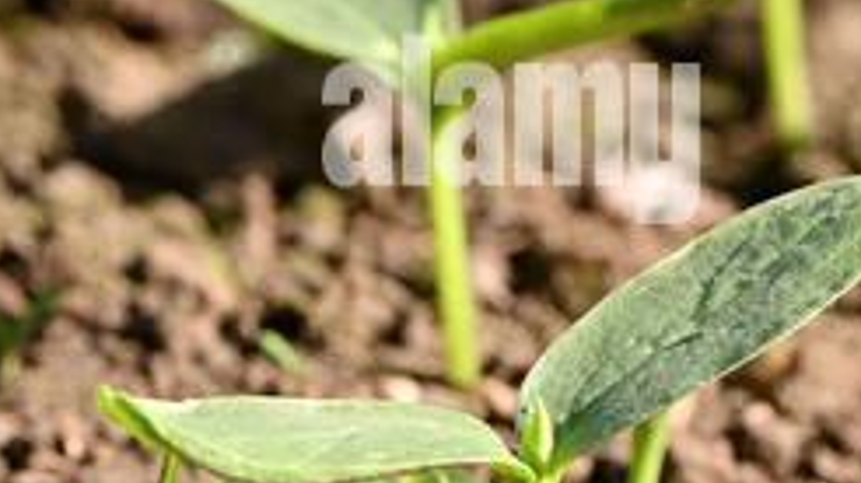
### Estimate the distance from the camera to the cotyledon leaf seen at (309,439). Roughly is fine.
41 cm

